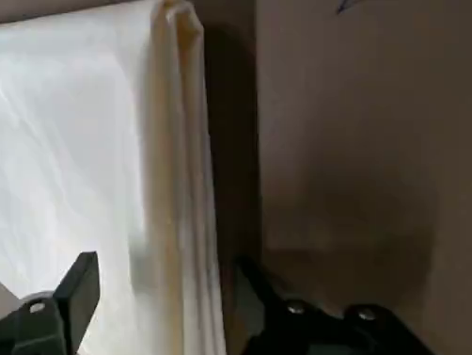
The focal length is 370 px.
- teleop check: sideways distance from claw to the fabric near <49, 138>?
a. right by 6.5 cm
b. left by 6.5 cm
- b
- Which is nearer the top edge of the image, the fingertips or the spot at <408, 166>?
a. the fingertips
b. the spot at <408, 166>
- b
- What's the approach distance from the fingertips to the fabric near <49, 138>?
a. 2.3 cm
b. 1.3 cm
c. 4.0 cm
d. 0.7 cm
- c
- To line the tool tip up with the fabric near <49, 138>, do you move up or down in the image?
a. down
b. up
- b
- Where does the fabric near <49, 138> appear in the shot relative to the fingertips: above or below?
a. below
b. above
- b
